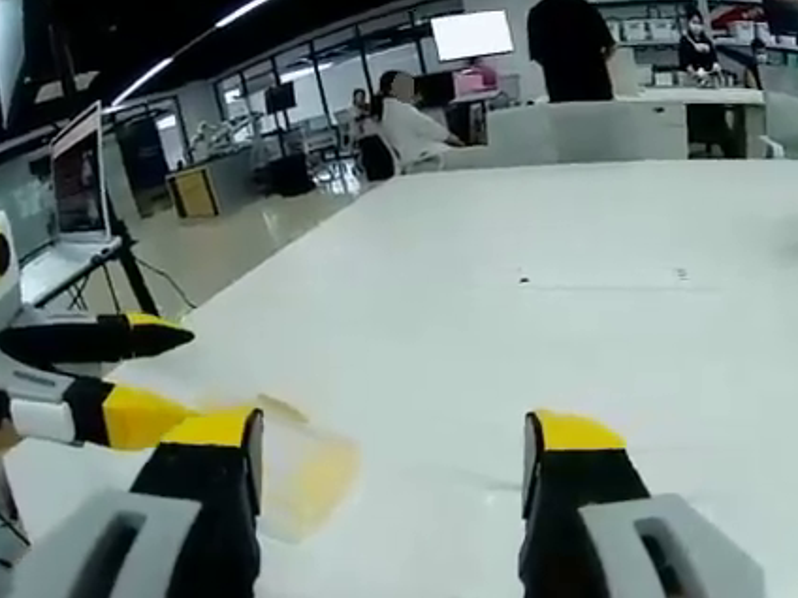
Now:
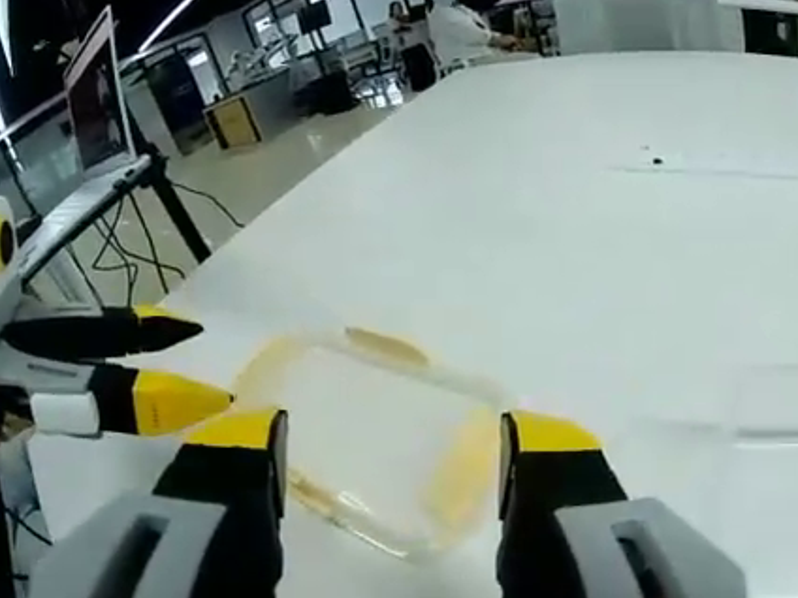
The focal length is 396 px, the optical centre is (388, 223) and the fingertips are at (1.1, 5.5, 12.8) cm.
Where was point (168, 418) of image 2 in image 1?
[136, 434]
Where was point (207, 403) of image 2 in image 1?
[169, 425]
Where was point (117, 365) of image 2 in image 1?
[97, 378]
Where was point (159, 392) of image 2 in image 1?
[128, 408]
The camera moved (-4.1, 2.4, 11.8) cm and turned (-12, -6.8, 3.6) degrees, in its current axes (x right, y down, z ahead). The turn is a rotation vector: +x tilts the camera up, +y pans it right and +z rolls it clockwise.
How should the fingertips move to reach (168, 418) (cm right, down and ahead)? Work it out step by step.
Match in image 1: (136, 434)
Lens distortion: too large to triangulate
Depth: about 13.4 cm
Right of the camera: about -9.3 cm
Down from the camera: about 8.3 cm
Offset = (right, down, depth) - fingertips = (-9.3, 8.3, 13.4) - (1.1, 5.5, 12.8) = (-10.4, 2.8, 0.6) cm
Would the fingertips close on that exact spot? no
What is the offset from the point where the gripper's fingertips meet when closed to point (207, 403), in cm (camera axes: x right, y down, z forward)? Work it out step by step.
Match in image 1: (169, 425)
Lens distortion: too large to triangulate
Depth: about 14.6 cm
Right of the camera: about -7.8 cm
Down from the camera: about 7.8 cm
Offset = (right, down, depth) - fingertips = (-7.8, 7.8, 14.6) - (1.1, 5.5, 12.8) = (-8.9, 2.3, 1.8) cm
Would the fingertips close on that exact spot? no
